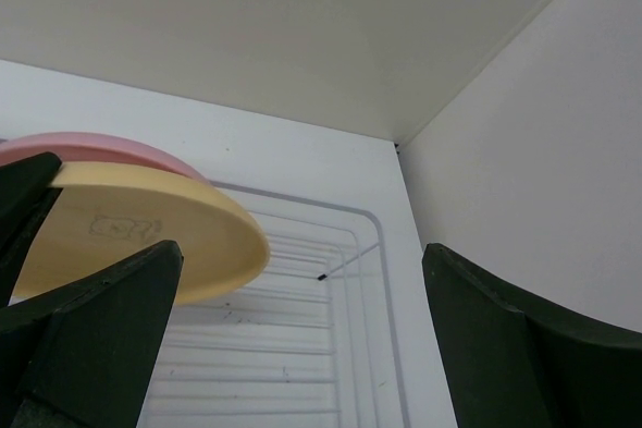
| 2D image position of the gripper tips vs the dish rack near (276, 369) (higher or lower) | higher |
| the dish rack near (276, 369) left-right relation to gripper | left |
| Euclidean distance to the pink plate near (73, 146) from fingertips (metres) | 0.194 |
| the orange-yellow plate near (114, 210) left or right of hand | left |
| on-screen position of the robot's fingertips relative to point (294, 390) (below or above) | above |
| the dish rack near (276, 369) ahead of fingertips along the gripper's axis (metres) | 0.068 |
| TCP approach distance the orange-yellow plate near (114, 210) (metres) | 0.081 |
